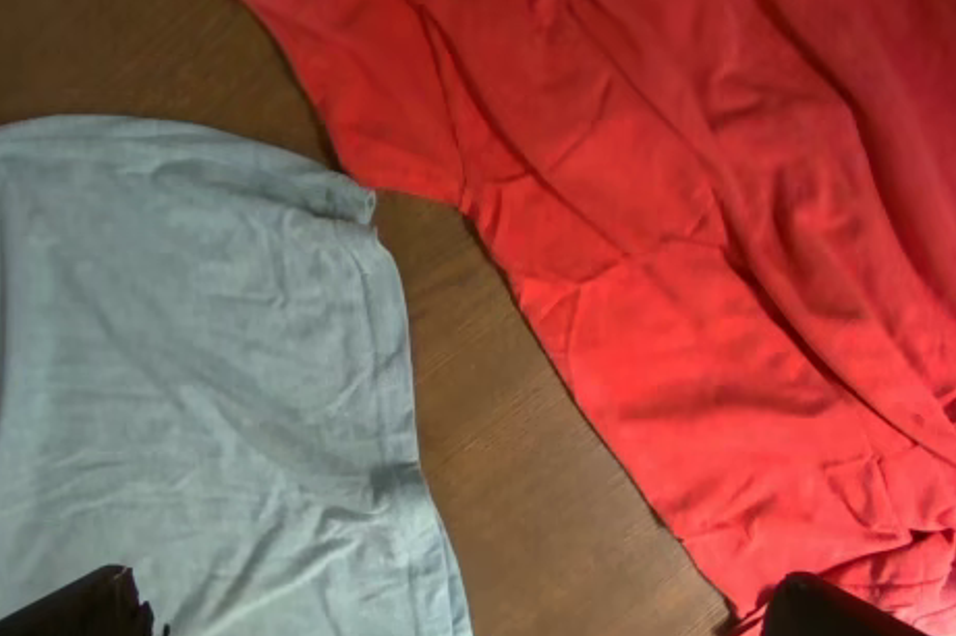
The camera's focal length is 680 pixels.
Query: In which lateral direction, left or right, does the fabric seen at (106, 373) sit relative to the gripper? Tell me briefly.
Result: In this image, the fabric seen at (106, 373) sits on the gripper's left.
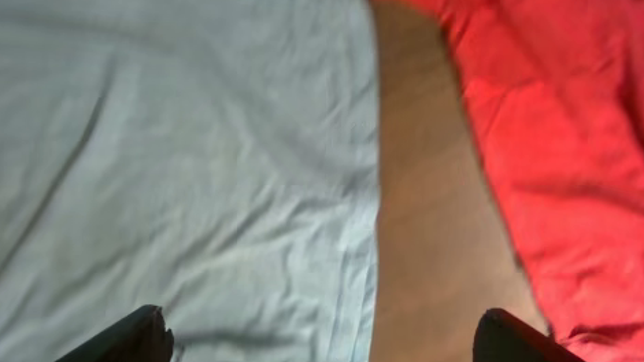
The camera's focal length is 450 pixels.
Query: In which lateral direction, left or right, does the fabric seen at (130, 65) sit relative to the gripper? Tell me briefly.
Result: In this image, the fabric seen at (130, 65) sits on the gripper's left.
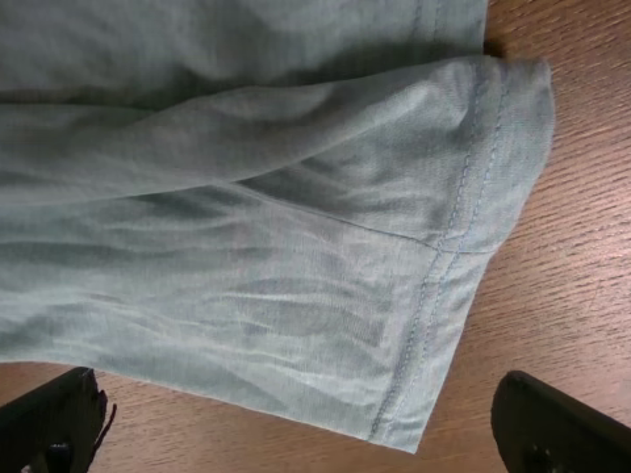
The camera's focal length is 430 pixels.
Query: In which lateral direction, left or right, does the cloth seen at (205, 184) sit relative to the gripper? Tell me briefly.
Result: In this image, the cloth seen at (205, 184) sits on the gripper's left.
